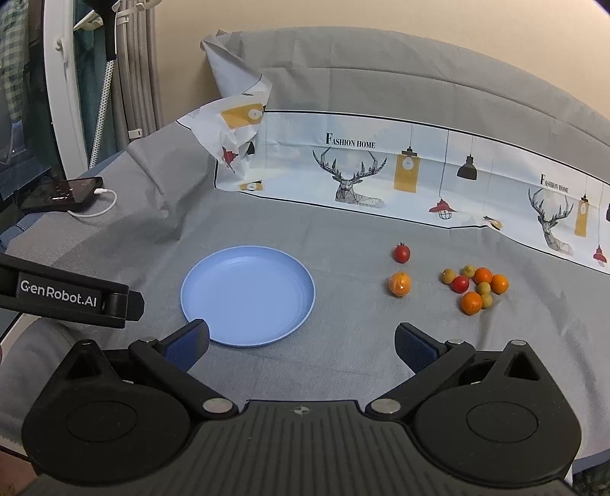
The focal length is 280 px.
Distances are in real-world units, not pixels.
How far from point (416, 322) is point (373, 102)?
524 mm

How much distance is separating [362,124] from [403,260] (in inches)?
14.59

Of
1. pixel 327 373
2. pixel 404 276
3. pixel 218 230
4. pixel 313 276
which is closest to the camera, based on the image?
pixel 327 373

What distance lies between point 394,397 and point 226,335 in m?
0.331

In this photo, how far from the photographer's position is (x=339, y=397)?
30.5 centimetres

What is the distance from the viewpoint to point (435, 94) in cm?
56.2

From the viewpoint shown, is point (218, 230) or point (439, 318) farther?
point (218, 230)

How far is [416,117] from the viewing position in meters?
0.602

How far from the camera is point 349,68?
1.933 ft

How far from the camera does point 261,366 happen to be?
0.333 metres

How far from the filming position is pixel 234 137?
650mm

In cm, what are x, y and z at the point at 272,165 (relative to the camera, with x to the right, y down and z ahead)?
(-8.2, -24.5, 74.6)

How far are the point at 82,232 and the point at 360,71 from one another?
0.671m

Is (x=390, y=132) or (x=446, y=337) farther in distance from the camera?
(x=390, y=132)

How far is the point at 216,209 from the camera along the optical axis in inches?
23.73

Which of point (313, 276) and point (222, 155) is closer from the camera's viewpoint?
point (313, 276)

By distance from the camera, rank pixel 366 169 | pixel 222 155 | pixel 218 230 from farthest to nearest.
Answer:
pixel 366 169, pixel 222 155, pixel 218 230

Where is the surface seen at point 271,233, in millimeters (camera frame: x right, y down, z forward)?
(-61, -44, 549)

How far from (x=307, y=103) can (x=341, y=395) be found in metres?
0.649

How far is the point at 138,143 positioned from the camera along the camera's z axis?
16.48 inches

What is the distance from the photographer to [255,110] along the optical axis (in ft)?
2.113

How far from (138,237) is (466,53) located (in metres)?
0.831

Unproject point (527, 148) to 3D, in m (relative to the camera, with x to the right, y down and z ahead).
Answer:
(0.589, -0.281, 0.537)
